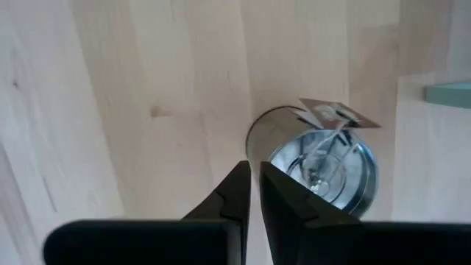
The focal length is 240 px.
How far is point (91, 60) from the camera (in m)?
0.208
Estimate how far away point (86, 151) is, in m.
0.227
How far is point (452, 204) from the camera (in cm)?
26.2
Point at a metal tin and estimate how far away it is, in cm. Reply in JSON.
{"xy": [316, 165], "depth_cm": 14.9}
